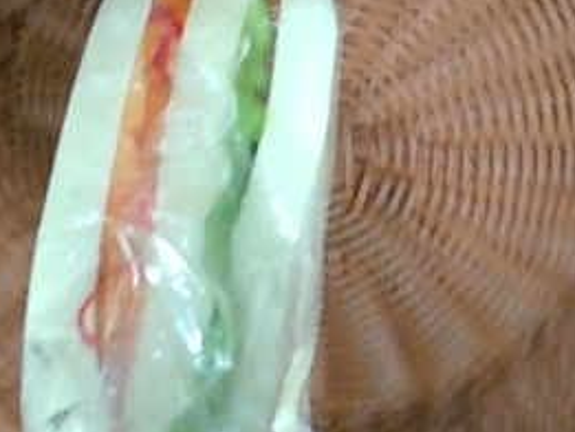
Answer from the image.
1. In this photo, does the surface at column 353, row 283 lie less than 20 cm from the point the shot was taken from? Return a boolean.
False
2. Compute the depth of the surface at column 492, row 159 in camera coordinates. Measure in cm. Use a full sentence.
The picture puts the surface at column 492, row 159 at a depth of 29.4 cm.
3. Which of these two is further from the camera: the surface at column 280, row 265, the surface at column 402, row 430? Use a full sentence.
Of the surface at column 280, row 265 and the surface at column 402, row 430, the one sitting further away is the surface at column 402, row 430.
4. Are the camera and the surface at column 258, row 270 less than 8 cm apart? Return a boolean.
False
5. Report the point-to-point distance between the surface at column 258, row 270 and the surface at column 492, row 159. Measure in cm. Use a full sentence.
From the surface at column 258, row 270 to the surface at column 492, row 159 it is 17.9 cm.
6. Estimate how far from the lens the surface at column 159, row 9 is. Measure in cm. Use a full sentence.
Looking through the camera, the surface at column 159, row 9 is about 14.3 cm away.
